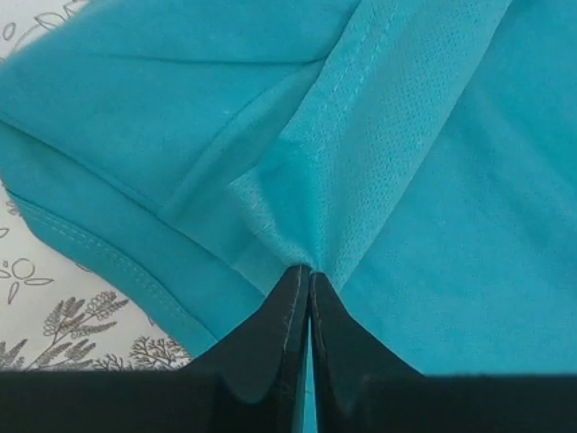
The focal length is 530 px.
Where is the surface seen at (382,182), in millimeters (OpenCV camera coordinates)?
(33, -12, 183)

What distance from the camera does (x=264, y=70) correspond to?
0.631 feet

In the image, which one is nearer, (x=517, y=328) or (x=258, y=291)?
(x=258, y=291)

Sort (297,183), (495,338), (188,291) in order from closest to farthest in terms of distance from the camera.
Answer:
(297,183) → (188,291) → (495,338)

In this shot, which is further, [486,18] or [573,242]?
[573,242]

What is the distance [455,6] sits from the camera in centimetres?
18.4

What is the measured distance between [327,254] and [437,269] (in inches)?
2.63

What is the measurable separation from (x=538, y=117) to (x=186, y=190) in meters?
0.15

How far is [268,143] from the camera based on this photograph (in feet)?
0.63

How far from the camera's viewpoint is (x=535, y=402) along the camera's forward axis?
1.24 inches

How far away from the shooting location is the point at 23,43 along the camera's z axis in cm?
19.3

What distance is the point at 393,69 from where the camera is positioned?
182 mm

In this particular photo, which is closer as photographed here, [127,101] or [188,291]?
[127,101]

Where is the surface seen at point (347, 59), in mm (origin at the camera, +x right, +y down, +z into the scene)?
(20, -54, 180)

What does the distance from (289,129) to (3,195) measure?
0.368 feet

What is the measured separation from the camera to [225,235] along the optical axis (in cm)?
20.1

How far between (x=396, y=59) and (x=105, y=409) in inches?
6.73

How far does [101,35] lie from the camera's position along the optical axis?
6.99 inches

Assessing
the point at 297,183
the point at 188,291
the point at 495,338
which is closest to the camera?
the point at 297,183

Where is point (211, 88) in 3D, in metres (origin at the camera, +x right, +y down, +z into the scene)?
(-0.027, -0.046, 0.190)

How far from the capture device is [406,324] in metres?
0.23

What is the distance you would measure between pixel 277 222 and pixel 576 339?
0.16 metres

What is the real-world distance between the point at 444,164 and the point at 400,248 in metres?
0.04
